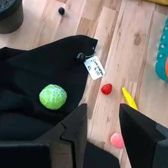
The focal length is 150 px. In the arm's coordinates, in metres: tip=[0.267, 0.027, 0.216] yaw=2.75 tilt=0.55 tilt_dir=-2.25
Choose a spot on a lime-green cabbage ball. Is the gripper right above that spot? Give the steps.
Lime-green cabbage ball: pixel (52, 97)
Where the gripper would land: (79, 112)
Offset right in the image ≈ -0.055 m
Offset up in the image ≈ 0.028 m
Image right, in the arm's axes = (cos(yaw), sin(yaw)) = (cos(2.75), sin(2.75)) = (-0.924, 0.382)
Image up, in the arm's axes = (-sin(yaw), cos(yaw)) = (-0.382, -0.924)
Move = offset right * image right + offset up * image up = -0.055 * (-0.924, 0.382) + 0.028 * (-0.382, -0.924) = (0.040, -0.047) m
New position = tip + move = (0.267, 0.027) + (0.040, -0.047) = (0.307, -0.020) m
Length of the move = sqrt(0.040^2 + (-0.047)^2) = 0.062 m
Lined up (within 0.02 m)? 0.062 >= 0.02, so no
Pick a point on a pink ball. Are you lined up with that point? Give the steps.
Pink ball: pixel (117, 140)
Where the gripper would land: (79, 112)
Offset right in the image ≈ 0.082 m
Offset up in the image ≈ -0.059 m
Image right, in the arm's axes = (cos(yaw), sin(yaw)) = (cos(2.75), sin(2.75)) = (-0.924, 0.382)
Image up, in the arm's axes = (-sin(yaw), cos(yaw)) = (-0.382, -0.924)
Move = offset right * image right + offset up * image up = 0.082 * (-0.924, 0.382) + (-0.059) * (-0.382, -0.924) = (-0.053, 0.086) m
New position = tip + move = (0.267, 0.027) + (-0.053, 0.086) = (0.214, 0.113) m
Length of the move = sqrt((-0.053)^2 + 0.086^2) = 0.101 m
Lined up (within 0.02 m)? 0.101 >= 0.02, so no
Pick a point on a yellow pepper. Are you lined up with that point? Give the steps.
Yellow pepper: pixel (128, 98)
Where the gripper would land: (79, 112)
Offset right in the image ≈ 0.112 m
Offset up in the image ≈ 0.032 m
Image right, in the arm's axes = (cos(yaw), sin(yaw)) = (cos(2.75), sin(2.75)) = (-0.924, 0.382)
Image up, in the arm's axes = (-sin(yaw), cos(yaw)) = (-0.382, -0.924)
Move = offset right * image right + offset up * image up = 0.112 * (-0.924, 0.382) + 0.032 * (-0.382, -0.924) = (-0.116, 0.013) m
New position = tip + move = (0.267, 0.027) + (-0.116, 0.013) = (0.151, 0.040) m
Length of the move = sqrt((-0.116)^2 + 0.013^2) = 0.117 m
Lined up (within 0.02 m)? 0.117 >= 0.02, so no
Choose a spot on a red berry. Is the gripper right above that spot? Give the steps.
Red berry: pixel (106, 89)
Where the gripper would land: (79, 112)
Offset right in the image ≈ 0.058 m
Offset up in the image ≈ 0.051 m
Image right, in the arm's axes = (cos(yaw), sin(yaw)) = (cos(2.75), sin(2.75)) = (-0.924, 0.382)
Image up, in the arm's axes = (-sin(yaw), cos(yaw)) = (-0.382, -0.924)
Move = offset right * image right + offset up * image up = 0.058 * (-0.924, 0.382) + 0.051 * (-0.382, -0.924) = (-0.073, -0.025) m
New position = tip + move = (0.267, 0.027) + (-0.073, -0.025) = (0.194, 0.002) m
Length of the move = sqrt((-0.073)^2 + (-0.025)^2) = 0.077 m
Lined up (within 0.02 m)? 0.077 >= 0.02, so no
